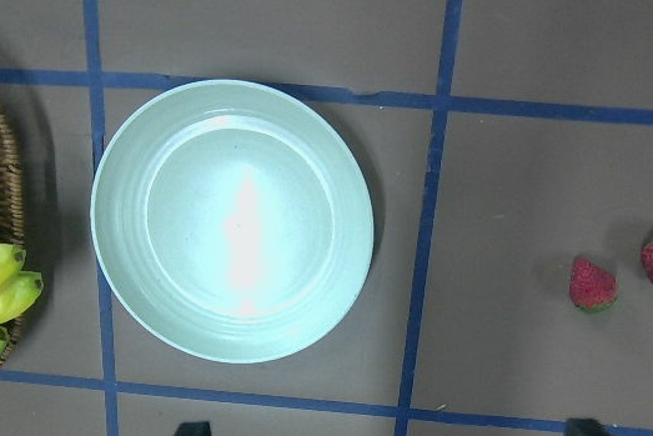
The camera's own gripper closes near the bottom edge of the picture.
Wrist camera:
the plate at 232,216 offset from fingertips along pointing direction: 0.270 m.
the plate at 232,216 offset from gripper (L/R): 0.097 m left.
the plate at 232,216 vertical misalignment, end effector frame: 0.036 m up.
